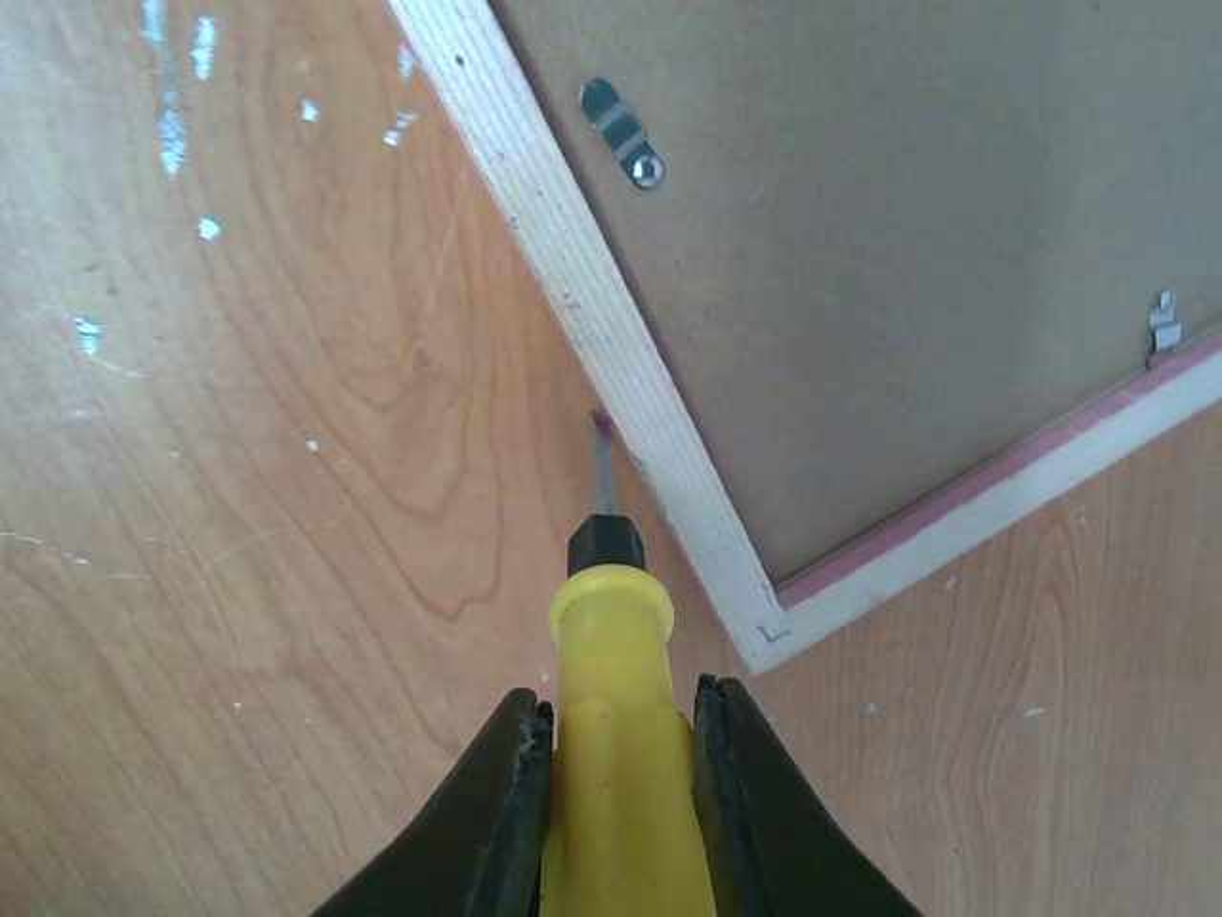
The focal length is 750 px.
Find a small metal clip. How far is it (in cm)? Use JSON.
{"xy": [604, 106], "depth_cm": 15.3}
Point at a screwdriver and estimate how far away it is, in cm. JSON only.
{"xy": [613, 654], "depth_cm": 9.5}
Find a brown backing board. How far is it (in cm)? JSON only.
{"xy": [913, 228], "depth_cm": 18.0}
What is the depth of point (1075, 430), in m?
0.22
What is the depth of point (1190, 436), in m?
0.23
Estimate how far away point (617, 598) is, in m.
0.11
